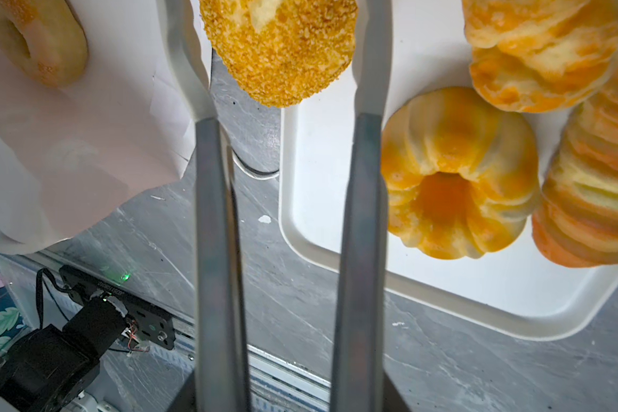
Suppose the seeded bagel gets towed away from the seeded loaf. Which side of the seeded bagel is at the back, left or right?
right
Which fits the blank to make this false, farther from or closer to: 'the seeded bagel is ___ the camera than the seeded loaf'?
closer to
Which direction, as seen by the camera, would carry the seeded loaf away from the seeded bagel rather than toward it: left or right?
right
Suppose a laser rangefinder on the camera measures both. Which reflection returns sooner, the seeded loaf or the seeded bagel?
the seeded loaf
